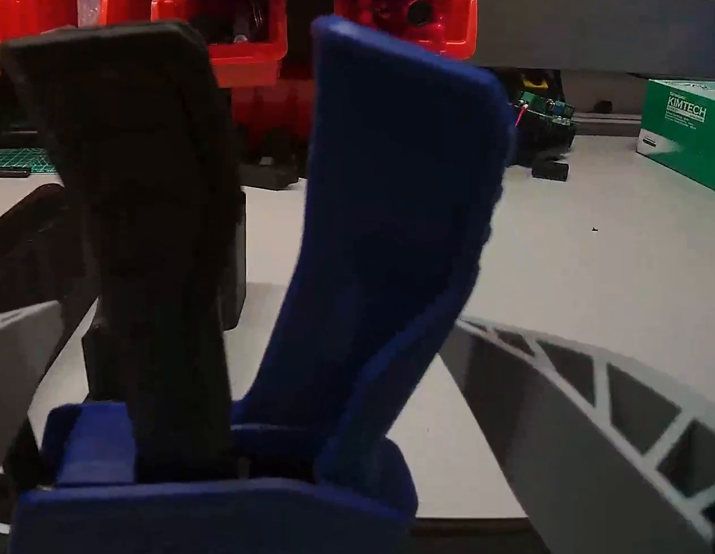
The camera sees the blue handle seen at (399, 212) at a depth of 7.7 cm.
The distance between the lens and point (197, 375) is 8.7 cm.
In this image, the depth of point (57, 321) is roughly 9.9 cm.
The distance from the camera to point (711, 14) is 53.7 cm.
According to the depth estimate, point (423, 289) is 8.3 cm from the camera.
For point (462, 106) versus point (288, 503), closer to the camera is point (462, 106).
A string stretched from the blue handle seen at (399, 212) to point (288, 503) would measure 5.3 cm.
